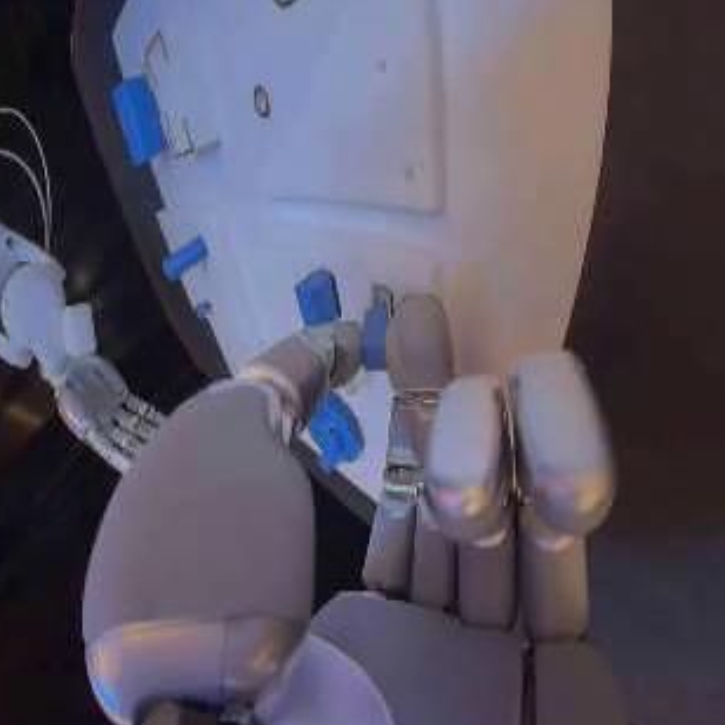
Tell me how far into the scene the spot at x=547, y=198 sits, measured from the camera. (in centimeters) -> Roughly 8.6cm from the viewpoint.
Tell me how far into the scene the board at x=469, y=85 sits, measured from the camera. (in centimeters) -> Roughly 8.5cm from the viewpoint.
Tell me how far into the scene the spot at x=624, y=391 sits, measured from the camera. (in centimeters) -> Roughly 9.6cm from the viewpoint.
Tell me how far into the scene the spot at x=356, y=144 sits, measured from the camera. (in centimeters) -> Roughly 11.6cm from the viewpoint.
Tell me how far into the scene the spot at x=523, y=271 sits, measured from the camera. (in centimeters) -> Roughly 10.3cm from the viewpoint.
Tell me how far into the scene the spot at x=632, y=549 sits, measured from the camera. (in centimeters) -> Roughly 11.9cm from the viewpoint.
